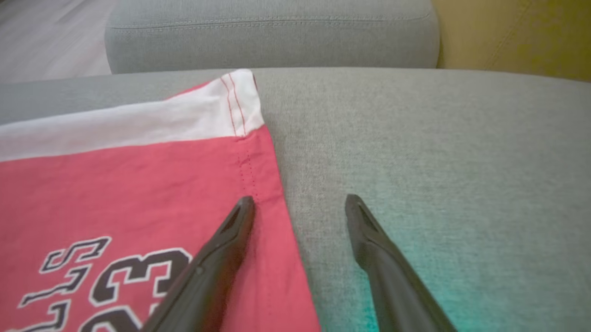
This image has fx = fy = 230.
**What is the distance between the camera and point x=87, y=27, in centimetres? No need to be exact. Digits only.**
113

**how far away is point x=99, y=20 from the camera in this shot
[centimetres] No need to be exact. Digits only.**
116

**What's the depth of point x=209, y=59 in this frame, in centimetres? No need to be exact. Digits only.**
34

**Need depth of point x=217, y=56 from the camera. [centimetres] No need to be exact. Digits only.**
34

